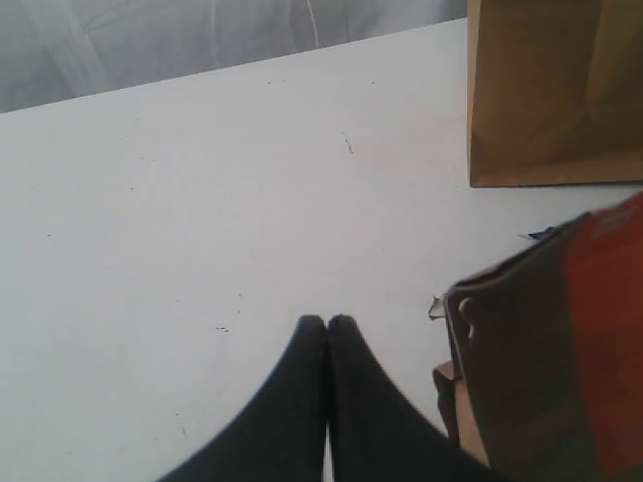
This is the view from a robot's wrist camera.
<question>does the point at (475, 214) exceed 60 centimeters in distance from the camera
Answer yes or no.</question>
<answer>No</answer>
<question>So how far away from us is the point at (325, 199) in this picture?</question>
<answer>42.3 centimeters</answer>
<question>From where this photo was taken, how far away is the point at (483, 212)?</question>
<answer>38.4 centimeters</answer>
